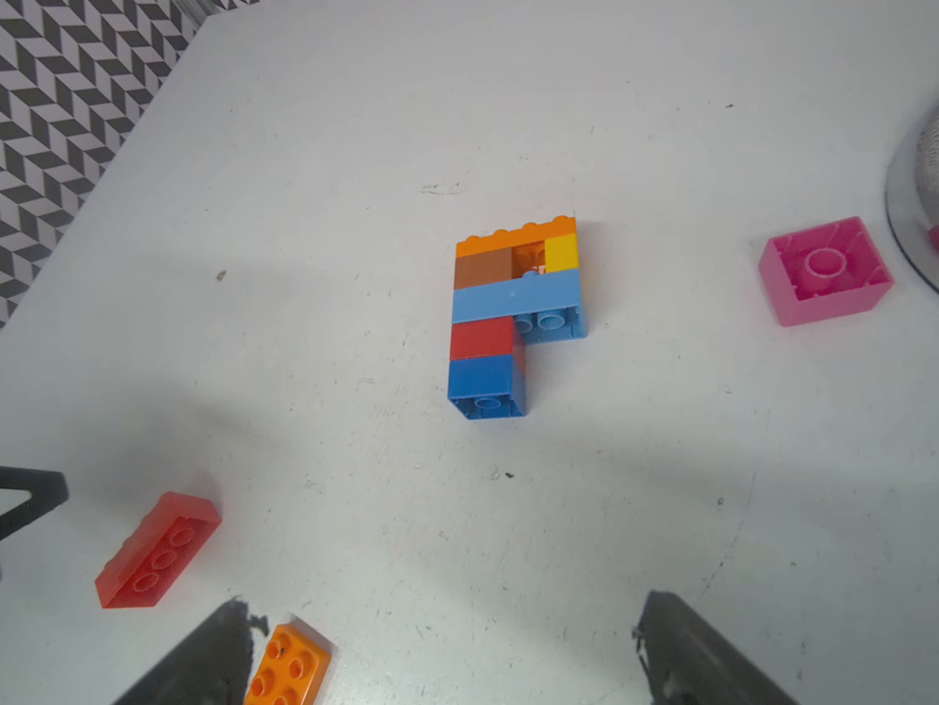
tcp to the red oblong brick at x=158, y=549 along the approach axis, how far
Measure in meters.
0.115 m.
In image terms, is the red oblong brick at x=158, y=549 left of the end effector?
Yes.
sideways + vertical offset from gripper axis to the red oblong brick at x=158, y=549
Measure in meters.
0.155 m left, 0.109 m down.
